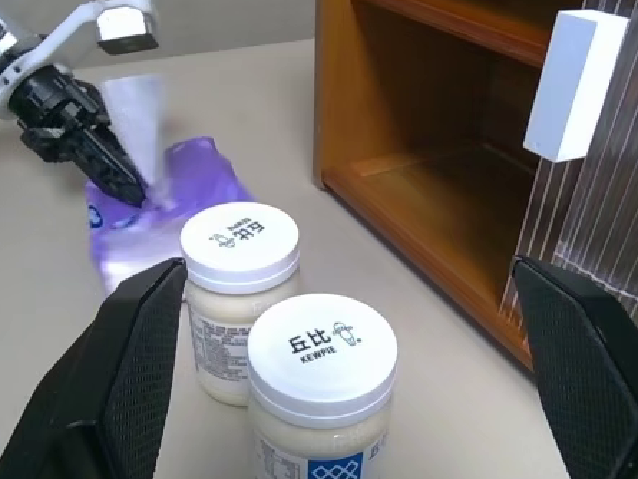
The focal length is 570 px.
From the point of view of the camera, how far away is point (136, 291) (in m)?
0.090

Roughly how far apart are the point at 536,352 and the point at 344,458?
0.411ft

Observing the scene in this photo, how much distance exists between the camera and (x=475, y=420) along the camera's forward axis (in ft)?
0.943

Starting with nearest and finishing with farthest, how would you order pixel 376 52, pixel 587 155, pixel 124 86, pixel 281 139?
pixel 587 155 < pixel 124 86 < pixel 376 52 < pixel 281 139

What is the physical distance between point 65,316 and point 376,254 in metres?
0.209

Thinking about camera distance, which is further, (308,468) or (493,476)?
(493,476)

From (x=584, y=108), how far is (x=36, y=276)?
1.123 feet

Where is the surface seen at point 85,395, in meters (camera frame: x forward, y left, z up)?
(0.070, 0.029, -0.020)

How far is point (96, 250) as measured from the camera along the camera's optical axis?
0.361 m

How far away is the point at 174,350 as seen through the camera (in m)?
0.100

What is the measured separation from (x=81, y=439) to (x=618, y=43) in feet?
0.751

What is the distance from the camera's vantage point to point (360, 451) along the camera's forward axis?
0.207 m

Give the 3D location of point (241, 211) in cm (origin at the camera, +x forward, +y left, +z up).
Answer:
(28.1, 3.9, 1.4)

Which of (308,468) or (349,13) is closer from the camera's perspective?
(308,468)

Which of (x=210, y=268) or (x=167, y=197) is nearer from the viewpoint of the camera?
(x=210, y=268)

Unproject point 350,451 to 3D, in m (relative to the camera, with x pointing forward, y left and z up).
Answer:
(0.205, -0.011, -0.077)

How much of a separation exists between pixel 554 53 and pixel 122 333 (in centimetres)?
20.7

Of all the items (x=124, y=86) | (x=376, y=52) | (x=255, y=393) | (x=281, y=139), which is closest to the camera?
(x=255, y=393)

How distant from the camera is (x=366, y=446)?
0.683 ft

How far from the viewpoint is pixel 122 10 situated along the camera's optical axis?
0.379m

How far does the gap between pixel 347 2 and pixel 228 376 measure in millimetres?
259

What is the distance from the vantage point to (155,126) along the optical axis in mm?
366

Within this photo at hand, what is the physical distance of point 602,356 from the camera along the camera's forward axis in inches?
3.04
